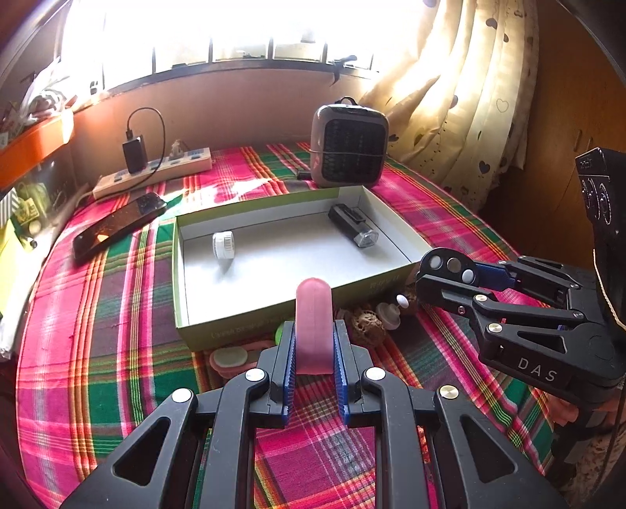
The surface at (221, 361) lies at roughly 14.1cm from the camera.
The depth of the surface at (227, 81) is 40.3cm.
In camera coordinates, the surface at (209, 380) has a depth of 15.0cm.
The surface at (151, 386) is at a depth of 13.6cm.
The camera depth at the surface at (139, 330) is 16.7cm.
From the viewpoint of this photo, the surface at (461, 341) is 19.1cm away.
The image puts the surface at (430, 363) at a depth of 17.5cm.
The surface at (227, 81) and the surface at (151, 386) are 57.9cm apart.
